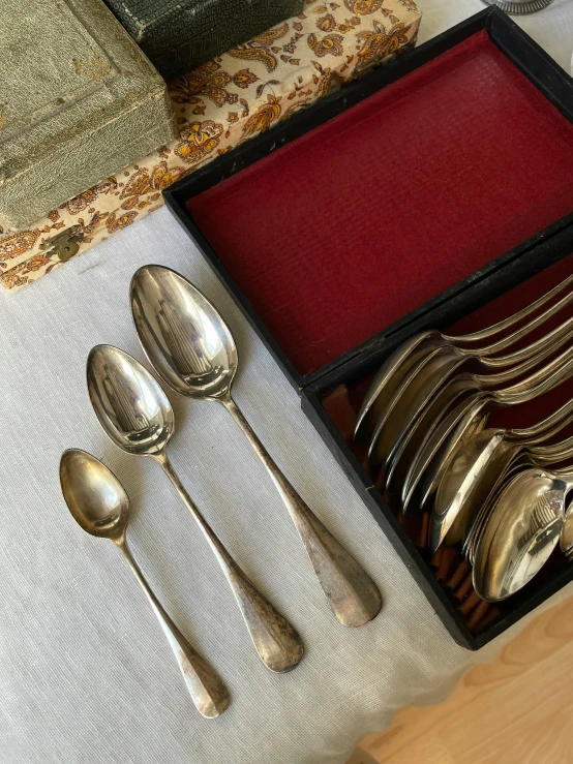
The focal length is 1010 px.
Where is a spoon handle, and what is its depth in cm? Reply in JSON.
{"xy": [321, 544], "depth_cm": 50.6}
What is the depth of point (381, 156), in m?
0.589
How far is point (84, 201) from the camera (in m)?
0.536
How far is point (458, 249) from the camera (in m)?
0.567
